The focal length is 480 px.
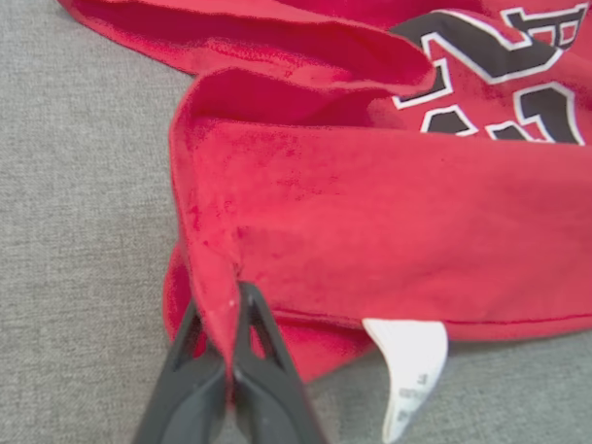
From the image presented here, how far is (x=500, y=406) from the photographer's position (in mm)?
156

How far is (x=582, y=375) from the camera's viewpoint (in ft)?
0.56

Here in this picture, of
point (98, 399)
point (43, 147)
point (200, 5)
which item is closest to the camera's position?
point (98, 399)

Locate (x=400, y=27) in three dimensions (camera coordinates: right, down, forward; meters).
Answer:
(0.044, -0.084, 0.214)

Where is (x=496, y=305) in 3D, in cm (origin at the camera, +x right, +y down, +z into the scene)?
(6.2, 2.6, 15.7)

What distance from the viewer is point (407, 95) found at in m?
0.21

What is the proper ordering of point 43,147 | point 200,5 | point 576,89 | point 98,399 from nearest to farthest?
point 98,399
point 43,147
point 200,5
point 576,89

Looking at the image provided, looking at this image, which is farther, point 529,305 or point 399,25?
point 399,25

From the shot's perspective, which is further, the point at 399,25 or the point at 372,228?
the point at 399,25

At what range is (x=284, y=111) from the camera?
0.15m

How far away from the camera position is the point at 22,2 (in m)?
0.20

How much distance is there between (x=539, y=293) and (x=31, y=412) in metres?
0.16

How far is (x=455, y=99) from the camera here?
0.726 ft

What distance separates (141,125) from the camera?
0.18 meters

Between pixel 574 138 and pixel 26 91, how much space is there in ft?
0.77

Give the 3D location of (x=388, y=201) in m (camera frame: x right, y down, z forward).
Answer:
(0.027, -0.006, 0.147)

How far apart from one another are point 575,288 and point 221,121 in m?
0.13

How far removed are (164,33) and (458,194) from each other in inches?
5.25

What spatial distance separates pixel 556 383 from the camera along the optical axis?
166mm

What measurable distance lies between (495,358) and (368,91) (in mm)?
97

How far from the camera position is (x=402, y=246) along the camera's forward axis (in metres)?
0.14

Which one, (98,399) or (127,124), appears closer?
(98,399)

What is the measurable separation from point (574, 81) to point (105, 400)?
8.94 inches
